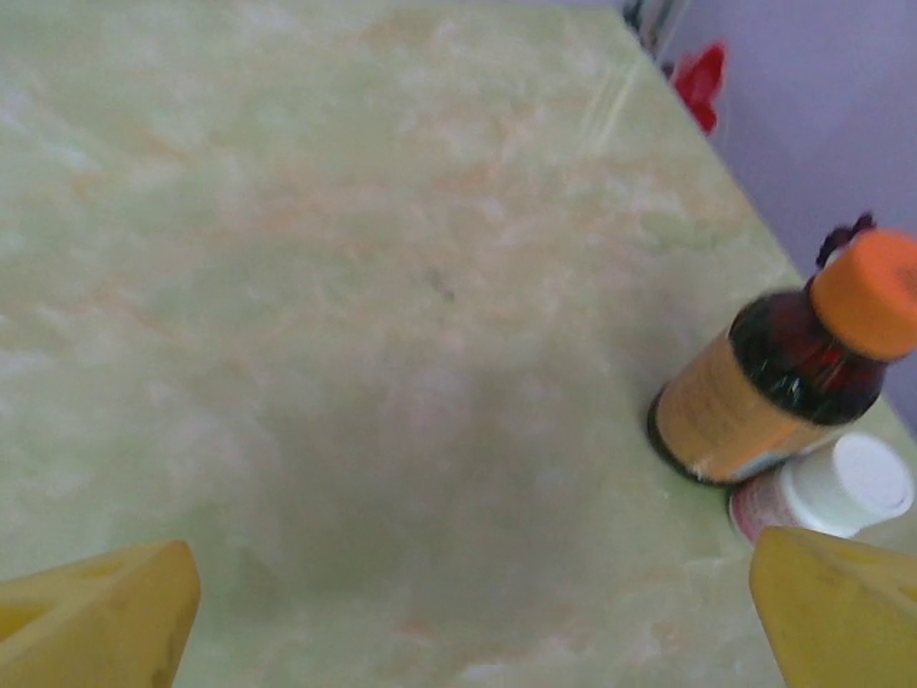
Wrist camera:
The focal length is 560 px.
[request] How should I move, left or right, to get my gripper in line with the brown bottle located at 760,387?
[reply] right
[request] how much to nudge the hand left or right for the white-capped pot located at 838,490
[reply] right 10.7 cm
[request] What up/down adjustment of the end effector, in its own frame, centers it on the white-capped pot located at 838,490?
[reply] down 3.4 cm
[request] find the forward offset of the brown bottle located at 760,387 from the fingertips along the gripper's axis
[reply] 7.0 cm
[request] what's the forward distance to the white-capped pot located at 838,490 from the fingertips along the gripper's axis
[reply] 5.9 cm
